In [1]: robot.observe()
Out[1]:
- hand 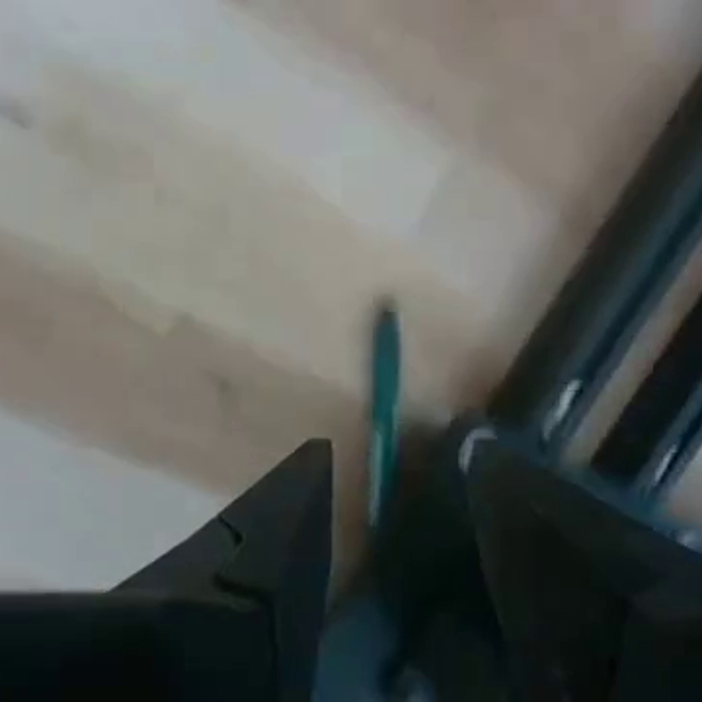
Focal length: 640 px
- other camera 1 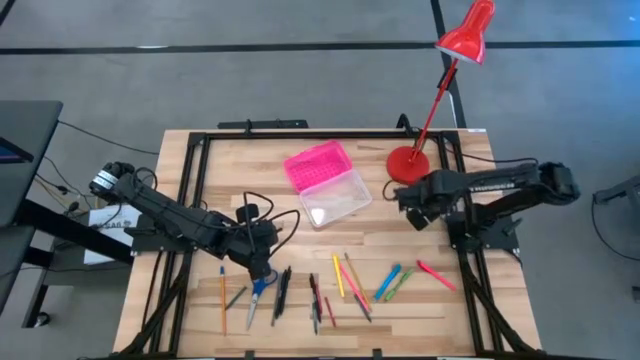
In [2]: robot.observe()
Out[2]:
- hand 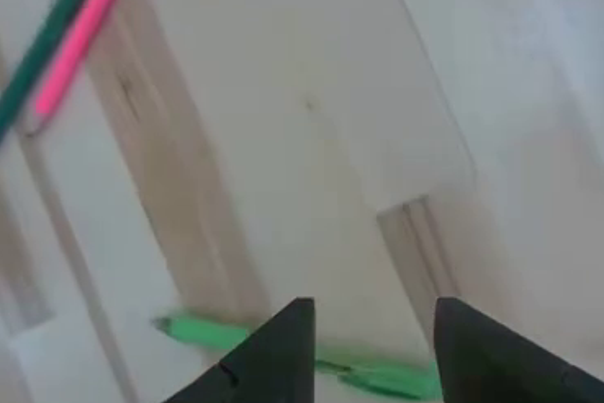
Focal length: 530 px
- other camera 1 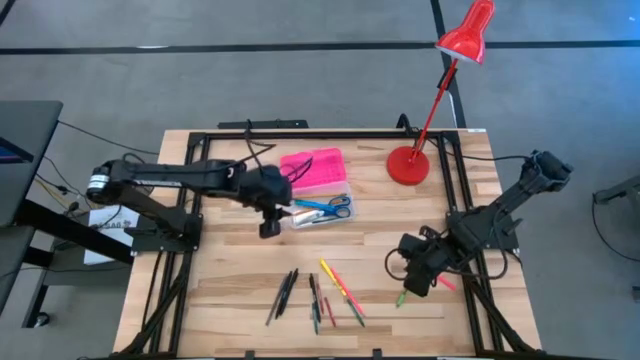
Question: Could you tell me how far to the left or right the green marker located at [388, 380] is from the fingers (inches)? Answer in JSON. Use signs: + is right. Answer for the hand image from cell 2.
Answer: {"right_in": 0.6}

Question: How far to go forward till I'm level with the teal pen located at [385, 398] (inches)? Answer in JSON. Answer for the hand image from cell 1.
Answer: {"answer_in": 3.2}

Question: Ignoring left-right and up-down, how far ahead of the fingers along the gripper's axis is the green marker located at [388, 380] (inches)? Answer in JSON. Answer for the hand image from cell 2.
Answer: {"answer_in": 3.2}

